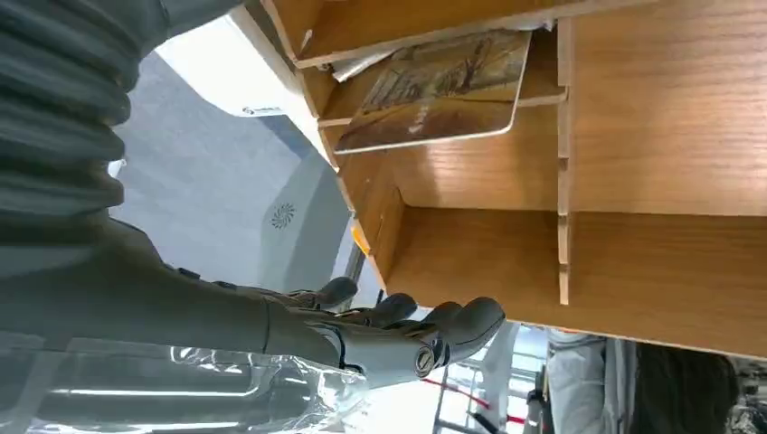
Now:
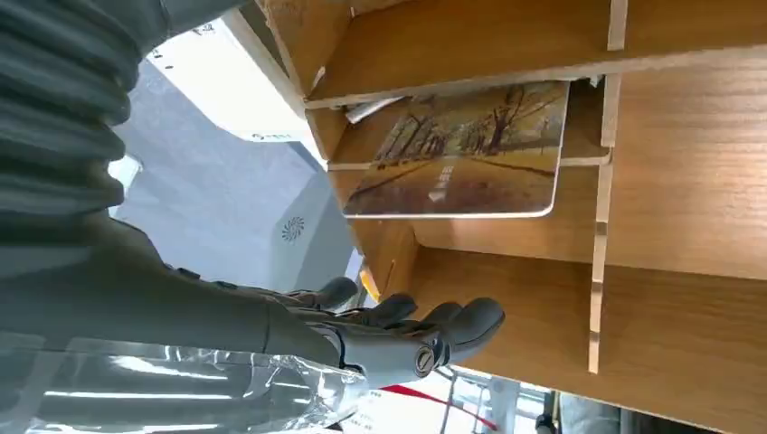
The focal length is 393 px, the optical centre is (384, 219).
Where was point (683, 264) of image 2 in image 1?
[643, 205]
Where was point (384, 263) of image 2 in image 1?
[373, 218]
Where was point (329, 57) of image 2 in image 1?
[315, 20]
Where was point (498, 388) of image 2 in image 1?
[491, 368]
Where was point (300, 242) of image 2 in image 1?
[291, 229]
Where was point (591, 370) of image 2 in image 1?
[562, 301]
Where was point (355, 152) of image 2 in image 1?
[342, 108]
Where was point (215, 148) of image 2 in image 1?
[200, 140]
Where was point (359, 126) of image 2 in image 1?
[345, 85]
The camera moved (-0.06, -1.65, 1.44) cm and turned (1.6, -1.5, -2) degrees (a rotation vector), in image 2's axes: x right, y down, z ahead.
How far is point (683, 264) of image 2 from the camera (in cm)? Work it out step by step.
Match in image 1: (643, 205)
Lens distortion: small
With the camera's turn undone = (643, 205) rotated by (-1.6, 1.5, 2) degrees = (658, 225)
Shift in y = 225 - 264 = -39 px
Pixels from centre = 225 - 219 = 6 px
Depth = (focal length * move down - pixels from centre * move ahead) / shift = (393 * (-1.65) - 6 * 1.44) / (-39) = (-648.45 - 8.64) / (-39) = -657.09 / (-39) = 16.8 cm
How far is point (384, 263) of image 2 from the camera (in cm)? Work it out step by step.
Match in image 1: (373, 218)
Lens distortion: small
With the camera's turn undone = (373, 218) rotated by (-1.6, 1.5, 2) degrees = (383, 229)
Shift in y = 229 - 263 = -34 px
Pixels from centre = 229 - 219 = 10 px
Depth = (focal length * move down - pixels from centre * move ahead) / shift = (393 * (-1.65) - 10 * 1.44) / (-34) = (-648.45 - 14.4) / (-34) = -662.85 / (-34) = 19.5 cm
